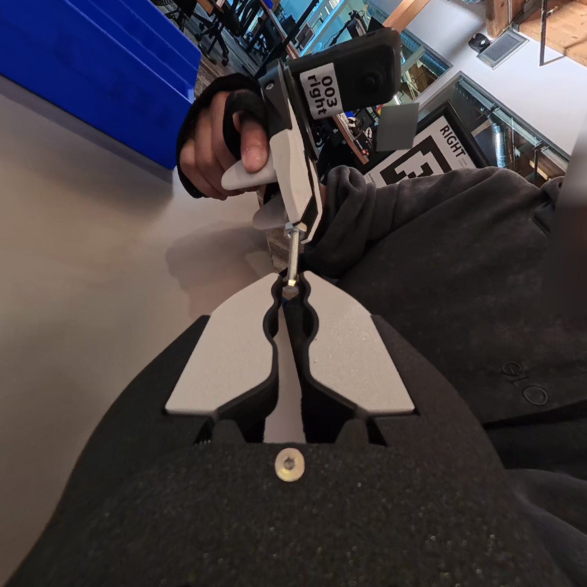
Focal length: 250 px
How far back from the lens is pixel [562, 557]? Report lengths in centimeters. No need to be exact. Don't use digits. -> nineteen centimetres
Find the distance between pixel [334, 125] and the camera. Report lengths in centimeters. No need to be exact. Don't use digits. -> two hundred eight centimetres
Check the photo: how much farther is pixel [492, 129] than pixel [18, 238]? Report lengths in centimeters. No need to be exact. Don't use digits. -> three hundred fifty centimetres
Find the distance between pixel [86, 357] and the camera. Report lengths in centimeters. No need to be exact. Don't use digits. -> nineteen centimetres
